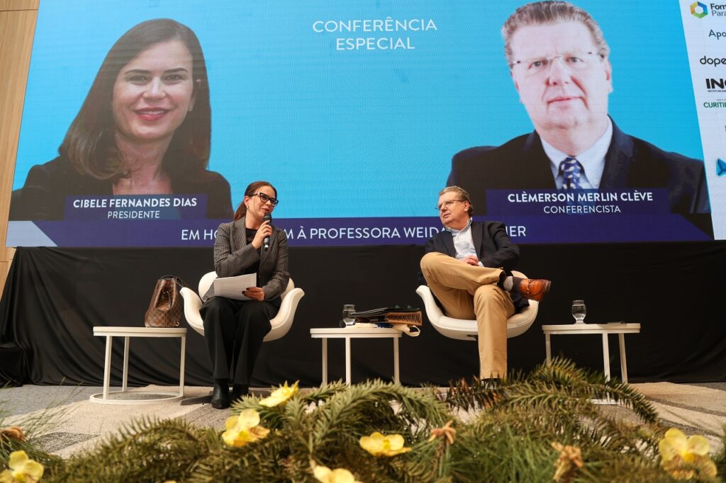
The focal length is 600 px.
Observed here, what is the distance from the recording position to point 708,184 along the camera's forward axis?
437 cm

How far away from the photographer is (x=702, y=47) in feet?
15.3

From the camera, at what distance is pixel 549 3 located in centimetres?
468

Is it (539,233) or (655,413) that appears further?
(539,233)

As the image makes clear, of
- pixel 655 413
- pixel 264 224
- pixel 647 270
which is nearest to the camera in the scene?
pixel 655 413

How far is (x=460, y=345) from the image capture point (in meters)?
4.05

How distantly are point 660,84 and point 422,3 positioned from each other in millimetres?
1931

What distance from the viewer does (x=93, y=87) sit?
473cm

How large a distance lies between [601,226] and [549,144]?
719 millimetres

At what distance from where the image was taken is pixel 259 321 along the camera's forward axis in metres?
3.12

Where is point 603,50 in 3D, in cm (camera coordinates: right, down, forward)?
(185, -147, 459)

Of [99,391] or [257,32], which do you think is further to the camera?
[257,32]

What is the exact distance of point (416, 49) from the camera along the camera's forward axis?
4.64 metres

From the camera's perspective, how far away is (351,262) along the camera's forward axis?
412cm

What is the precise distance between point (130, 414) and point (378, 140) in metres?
2.64

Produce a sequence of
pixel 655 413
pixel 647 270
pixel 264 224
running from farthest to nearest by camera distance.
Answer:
pixel 647 270 > pixel 264 224 > pixel 655 413

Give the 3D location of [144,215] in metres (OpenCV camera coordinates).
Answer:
(-1.62, -0.19, 4.45)

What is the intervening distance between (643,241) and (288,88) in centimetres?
284

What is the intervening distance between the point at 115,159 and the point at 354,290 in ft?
7.04

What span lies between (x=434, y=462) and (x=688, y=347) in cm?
436

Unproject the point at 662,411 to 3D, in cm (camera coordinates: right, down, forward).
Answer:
(119, 68, 238)

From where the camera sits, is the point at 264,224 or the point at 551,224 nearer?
the point at 264,224

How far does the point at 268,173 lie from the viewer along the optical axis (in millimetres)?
4469
